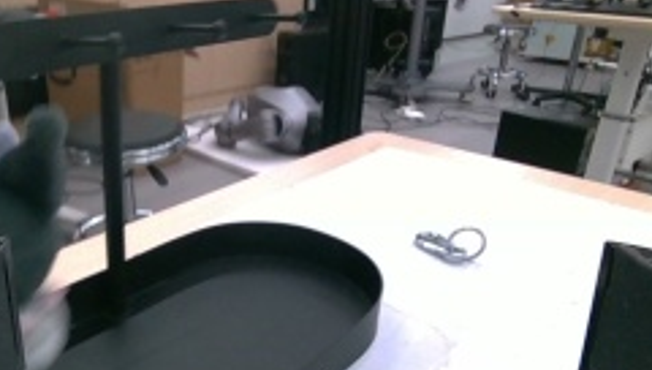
* **post pixel:** (x=112, y=183)
* **estimated depth of the surface at (x=498, y=229):** 55.4 centimetres
* **camera depth of the black crossbar at (x=74, y=36):** 27.6 centimetres
